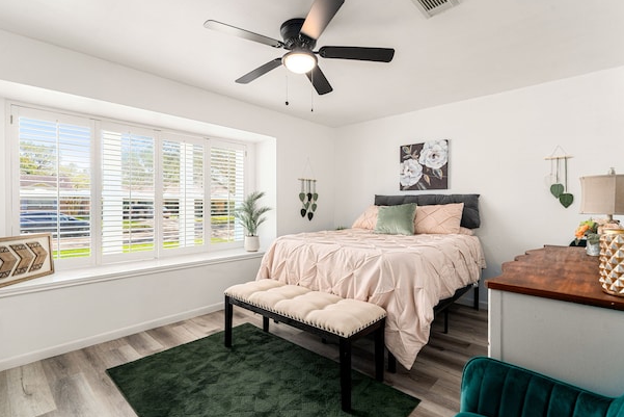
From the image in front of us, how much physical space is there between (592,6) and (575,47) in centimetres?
64

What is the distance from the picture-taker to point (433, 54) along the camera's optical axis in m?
2.66

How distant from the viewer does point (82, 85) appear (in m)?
2.64

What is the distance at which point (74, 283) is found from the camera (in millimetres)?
2602

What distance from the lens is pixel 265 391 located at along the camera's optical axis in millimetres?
2022

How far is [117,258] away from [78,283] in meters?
0.68

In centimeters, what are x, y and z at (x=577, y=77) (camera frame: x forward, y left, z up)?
(312, -266, 131)

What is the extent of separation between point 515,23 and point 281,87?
2.13 m

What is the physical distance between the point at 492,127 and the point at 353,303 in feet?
9.31

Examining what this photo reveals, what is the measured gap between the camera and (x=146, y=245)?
352cm

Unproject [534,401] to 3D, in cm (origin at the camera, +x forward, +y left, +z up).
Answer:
(106, -76, -66)

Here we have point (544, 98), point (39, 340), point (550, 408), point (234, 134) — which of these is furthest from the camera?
point (234, 134)

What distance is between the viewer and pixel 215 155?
13.7ft

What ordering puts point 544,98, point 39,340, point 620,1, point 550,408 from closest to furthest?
point 550,408 → point 620,1 → point 39,340 → point 544,98

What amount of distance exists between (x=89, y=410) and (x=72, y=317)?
108 cm

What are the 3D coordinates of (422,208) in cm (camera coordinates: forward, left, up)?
(378, -134, 0)

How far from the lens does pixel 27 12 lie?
2.08 m

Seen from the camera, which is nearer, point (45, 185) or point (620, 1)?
point (620, 1)

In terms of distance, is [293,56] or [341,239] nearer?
[293,56]

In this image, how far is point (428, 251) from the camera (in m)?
2.50

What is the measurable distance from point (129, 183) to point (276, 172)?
5.87ft

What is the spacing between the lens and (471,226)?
3.62 m

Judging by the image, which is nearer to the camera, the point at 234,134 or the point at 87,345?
the point at 87,345
